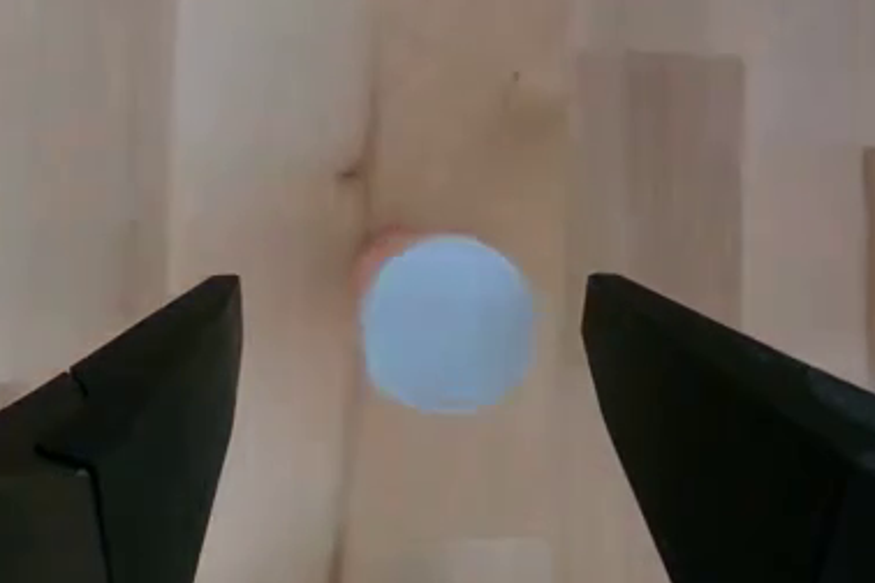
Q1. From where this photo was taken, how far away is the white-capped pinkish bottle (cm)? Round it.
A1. The camera is 11 cm from the white-capped pinkish bottle.

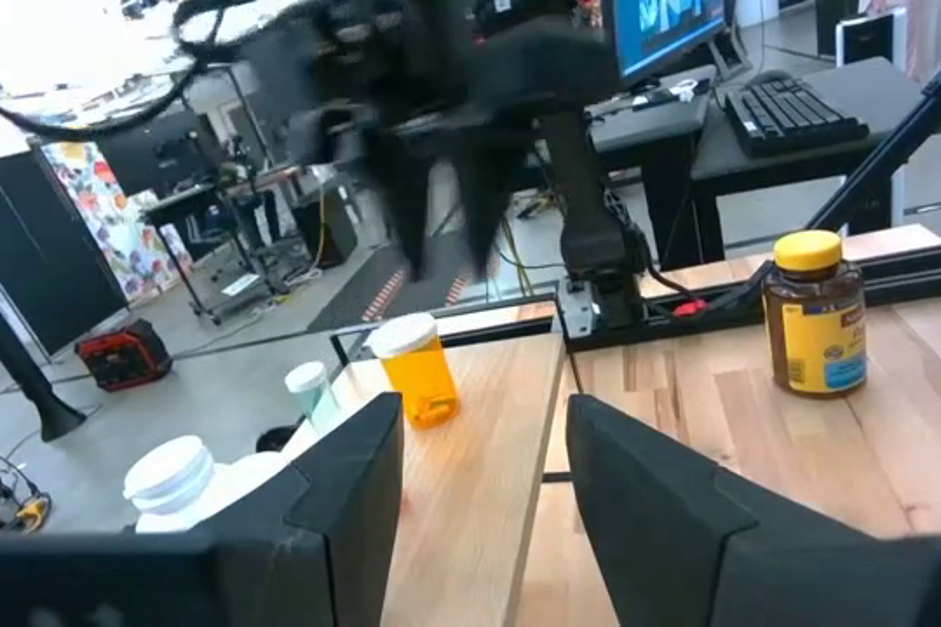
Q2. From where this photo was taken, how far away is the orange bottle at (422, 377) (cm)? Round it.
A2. The camera is 37 cm from the orange bottle at (422, 377).

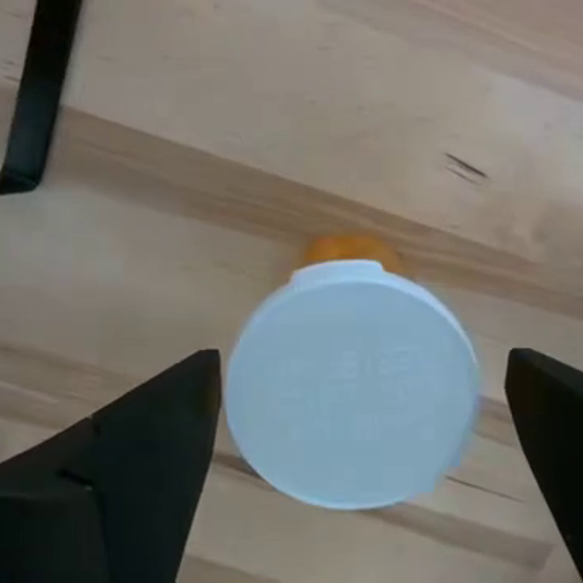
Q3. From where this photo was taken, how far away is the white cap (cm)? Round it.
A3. The camera is 9 cm from the white cap.

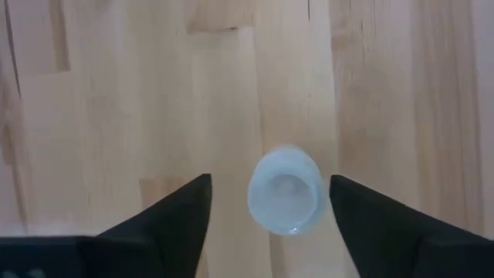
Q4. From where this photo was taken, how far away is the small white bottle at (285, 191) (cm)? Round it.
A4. The camera is 9 cm from the small white bottle at (285, 191).

